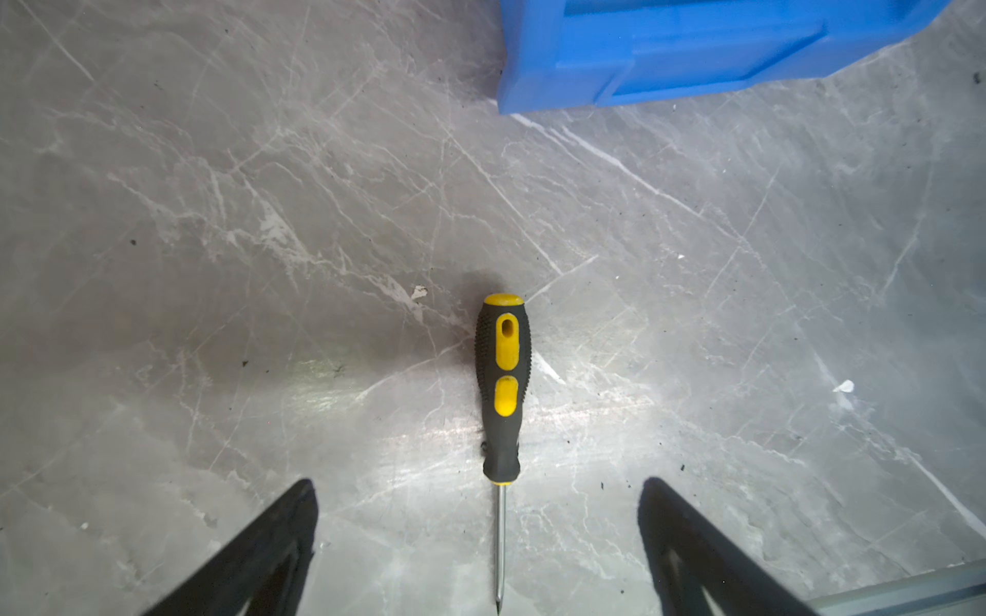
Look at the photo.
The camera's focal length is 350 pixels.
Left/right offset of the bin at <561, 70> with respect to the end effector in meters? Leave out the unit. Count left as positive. -0.026
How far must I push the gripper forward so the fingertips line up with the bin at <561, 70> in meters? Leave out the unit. 0.070
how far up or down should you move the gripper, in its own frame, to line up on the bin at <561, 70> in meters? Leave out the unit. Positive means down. -0.101
